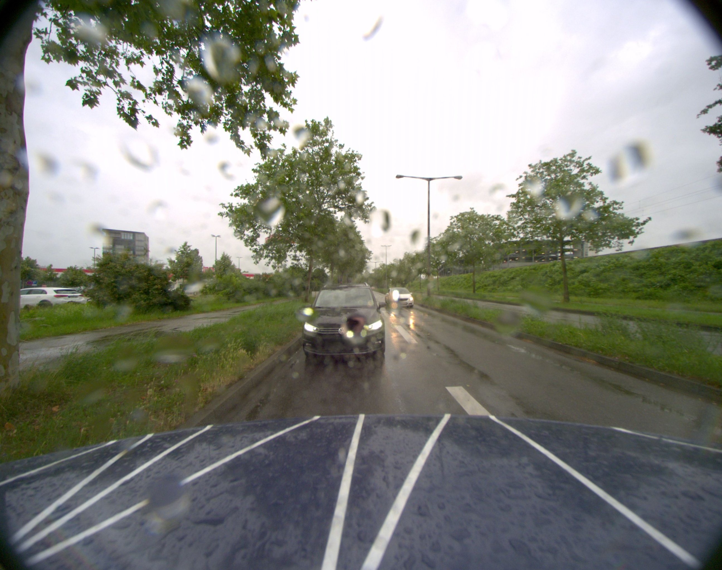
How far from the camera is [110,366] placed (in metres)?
4.40

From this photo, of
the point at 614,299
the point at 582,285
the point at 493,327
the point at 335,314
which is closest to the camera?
the point at 335,314

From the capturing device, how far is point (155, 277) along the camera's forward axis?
13.7 metres

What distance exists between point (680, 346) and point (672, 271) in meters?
29.4

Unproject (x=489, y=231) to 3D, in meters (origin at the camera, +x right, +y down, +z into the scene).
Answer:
(15.96, -7.00, 31.85)

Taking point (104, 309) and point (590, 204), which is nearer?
point (104, 309)

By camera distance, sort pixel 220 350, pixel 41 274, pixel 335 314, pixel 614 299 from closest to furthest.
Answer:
pixel 220 350 → pixel 335 314 → pixel 614 299 → pixel 41 274

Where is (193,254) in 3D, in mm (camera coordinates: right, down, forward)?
(-18047, -3566, 27055)

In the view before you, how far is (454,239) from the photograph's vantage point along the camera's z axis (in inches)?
1247

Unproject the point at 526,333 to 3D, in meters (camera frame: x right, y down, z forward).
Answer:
(4.52, 1.25, 6.98)

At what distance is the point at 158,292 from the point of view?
13.9m

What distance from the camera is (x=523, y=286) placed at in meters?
42.4

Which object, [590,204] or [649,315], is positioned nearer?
[649,315]

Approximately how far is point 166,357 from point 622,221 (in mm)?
24237

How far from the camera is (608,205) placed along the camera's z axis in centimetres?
1437

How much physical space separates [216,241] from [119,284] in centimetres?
4492

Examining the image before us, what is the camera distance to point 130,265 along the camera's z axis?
43.5 feet

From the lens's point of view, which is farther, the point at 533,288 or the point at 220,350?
the point at 533,288

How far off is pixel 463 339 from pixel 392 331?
2.49 metres

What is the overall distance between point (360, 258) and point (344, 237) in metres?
19.1

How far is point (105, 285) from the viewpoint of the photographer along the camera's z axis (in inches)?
472

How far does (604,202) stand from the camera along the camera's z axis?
17.6 meters

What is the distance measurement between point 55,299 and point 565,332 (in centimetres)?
2503
